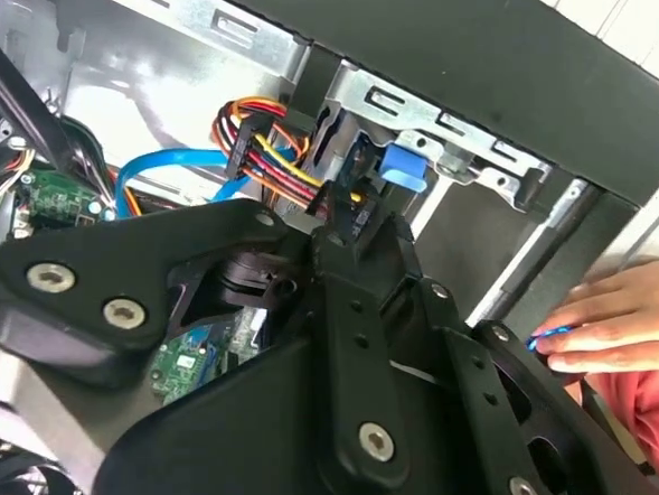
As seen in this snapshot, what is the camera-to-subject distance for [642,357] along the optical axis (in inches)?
13.96

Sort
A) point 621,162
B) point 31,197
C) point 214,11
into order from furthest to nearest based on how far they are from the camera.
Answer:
1. point 31,197
2. point 621,162
3. point 214,11

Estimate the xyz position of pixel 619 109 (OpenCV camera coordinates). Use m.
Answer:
(0.092, -0.044, 0.139)

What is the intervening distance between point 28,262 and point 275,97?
24.6 cm

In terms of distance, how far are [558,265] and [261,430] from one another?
0.469ft

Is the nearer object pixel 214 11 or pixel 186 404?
pixel 186 404

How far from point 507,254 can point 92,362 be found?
160 mm

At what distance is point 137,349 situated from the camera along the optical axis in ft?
0.209

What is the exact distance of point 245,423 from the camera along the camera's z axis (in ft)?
0.211

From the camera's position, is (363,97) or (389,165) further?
(389,165)

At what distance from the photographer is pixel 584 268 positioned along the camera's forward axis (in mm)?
169

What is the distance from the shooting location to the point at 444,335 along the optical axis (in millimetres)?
97

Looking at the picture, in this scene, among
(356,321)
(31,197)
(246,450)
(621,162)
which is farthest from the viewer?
(31,197)

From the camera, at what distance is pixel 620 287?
1.266 feet

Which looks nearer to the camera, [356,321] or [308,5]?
[356,321]

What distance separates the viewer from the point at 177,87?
0.281m

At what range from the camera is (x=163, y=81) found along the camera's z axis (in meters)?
0.278

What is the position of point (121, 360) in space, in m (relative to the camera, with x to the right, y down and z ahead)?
(-0.030, 0.016, 0.063)

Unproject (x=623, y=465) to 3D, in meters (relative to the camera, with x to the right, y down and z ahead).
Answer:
(0.058, 0.043, 0.086)

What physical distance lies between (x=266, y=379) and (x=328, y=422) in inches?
0.56

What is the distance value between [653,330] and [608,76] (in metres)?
0.302

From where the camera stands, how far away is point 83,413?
0.062m

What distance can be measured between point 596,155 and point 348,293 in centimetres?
10.7
